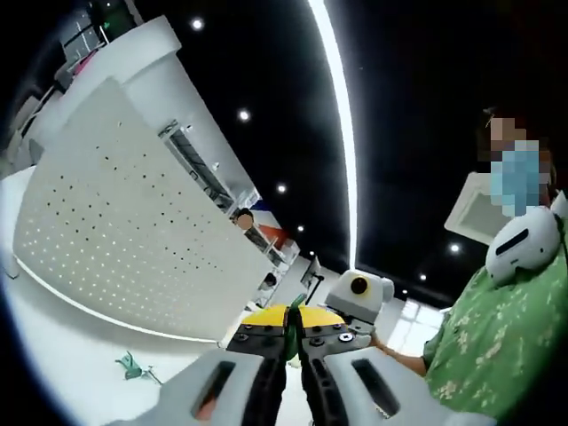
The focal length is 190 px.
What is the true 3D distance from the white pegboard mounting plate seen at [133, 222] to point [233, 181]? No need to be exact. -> 337 cm
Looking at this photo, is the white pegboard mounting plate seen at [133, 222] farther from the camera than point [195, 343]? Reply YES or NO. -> NO
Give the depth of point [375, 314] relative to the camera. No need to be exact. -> 20 cm
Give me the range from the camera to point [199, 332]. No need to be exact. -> 45 cm
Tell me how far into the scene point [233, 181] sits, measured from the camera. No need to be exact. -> 345 cm
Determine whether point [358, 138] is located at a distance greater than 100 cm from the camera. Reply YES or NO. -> YES
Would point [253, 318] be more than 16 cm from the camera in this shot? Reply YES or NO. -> NO
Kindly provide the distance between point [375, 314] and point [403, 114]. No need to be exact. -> 225 cm
